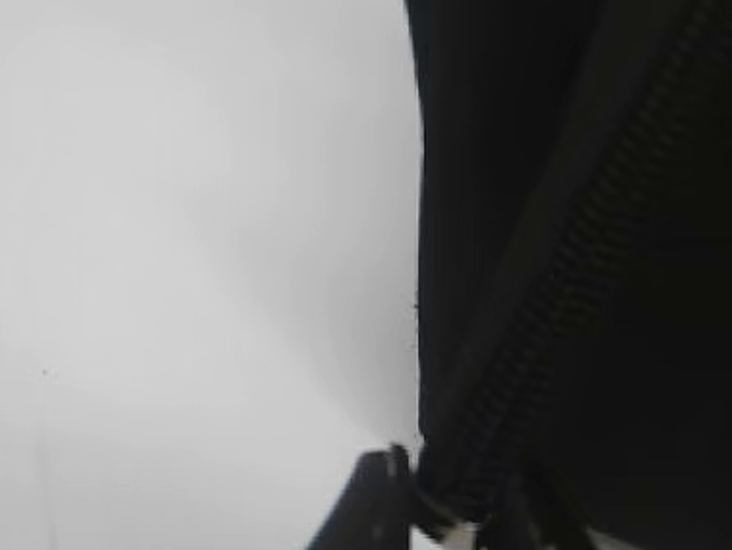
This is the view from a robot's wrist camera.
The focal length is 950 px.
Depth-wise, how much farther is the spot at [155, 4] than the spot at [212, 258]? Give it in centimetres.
About 5.8 centimetres.
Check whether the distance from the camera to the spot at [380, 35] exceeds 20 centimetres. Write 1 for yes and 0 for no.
1
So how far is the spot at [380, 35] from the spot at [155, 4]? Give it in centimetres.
About 9.4 centimetres.
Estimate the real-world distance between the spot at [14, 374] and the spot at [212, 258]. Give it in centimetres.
About 7.2 centimetres.
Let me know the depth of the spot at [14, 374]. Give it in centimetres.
About 31.5 centimetres.
